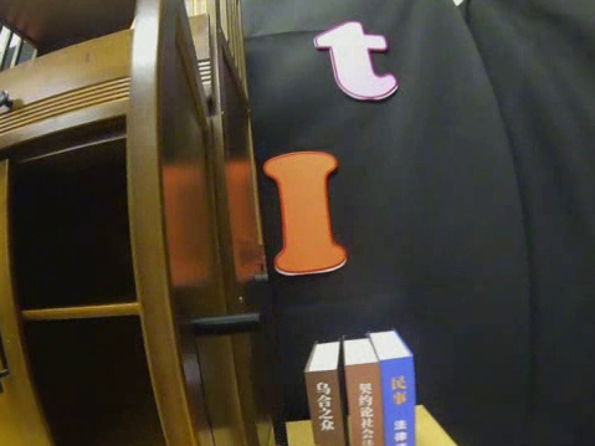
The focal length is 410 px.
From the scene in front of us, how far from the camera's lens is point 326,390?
0.41 m

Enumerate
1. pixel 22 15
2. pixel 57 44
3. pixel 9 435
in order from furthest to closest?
pixel 57 44, pixel 22 15, pixel 9 435

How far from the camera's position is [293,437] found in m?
0.69

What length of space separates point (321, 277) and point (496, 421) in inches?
24.61

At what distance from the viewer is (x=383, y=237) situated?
0.90 meters

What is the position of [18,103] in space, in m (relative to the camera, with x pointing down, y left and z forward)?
(-0.198, 0.372, 0.419)

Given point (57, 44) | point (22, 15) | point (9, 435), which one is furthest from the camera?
point (57, 44)

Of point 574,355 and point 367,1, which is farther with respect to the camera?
point 367,1

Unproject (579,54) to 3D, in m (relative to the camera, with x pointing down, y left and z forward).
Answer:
(-0.490, -0.683, 0.699)

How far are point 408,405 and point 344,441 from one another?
0.09 m

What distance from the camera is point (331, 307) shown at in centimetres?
87.6

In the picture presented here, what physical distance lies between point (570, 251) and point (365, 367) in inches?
26.02

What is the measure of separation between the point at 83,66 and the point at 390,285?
77.4 cm

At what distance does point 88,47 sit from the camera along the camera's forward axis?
429 millimetres

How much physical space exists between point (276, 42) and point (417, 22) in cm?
42.5

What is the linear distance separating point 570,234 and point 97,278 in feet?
3.50

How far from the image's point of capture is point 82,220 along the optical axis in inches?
30.79

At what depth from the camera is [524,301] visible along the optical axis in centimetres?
84.0

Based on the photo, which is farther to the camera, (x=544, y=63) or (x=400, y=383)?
(x=544, y=63)

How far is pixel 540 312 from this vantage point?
2.657ft

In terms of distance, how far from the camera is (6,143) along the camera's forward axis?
16.12 inches

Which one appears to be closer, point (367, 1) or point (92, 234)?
point (92, 234)

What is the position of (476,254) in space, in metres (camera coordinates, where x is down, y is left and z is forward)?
(0.075, -0.427, 0.877)
